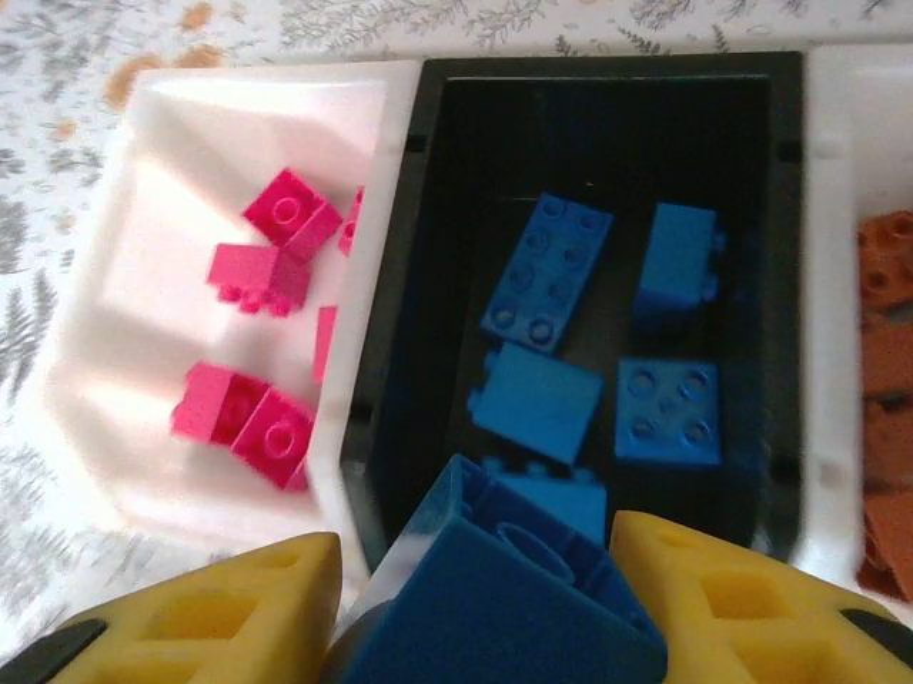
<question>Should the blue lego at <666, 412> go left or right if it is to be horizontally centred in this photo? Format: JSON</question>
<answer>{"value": "left"}</answer>
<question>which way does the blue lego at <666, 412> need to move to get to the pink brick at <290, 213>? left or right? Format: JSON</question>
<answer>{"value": "left"}</answer>
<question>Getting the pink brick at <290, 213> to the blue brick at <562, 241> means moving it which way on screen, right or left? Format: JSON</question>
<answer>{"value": "right"}</answer>
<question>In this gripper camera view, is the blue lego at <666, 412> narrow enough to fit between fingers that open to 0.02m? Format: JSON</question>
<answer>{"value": false}</answer>
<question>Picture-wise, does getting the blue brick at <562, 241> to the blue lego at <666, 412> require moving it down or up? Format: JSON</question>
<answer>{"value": "down"}</answer>
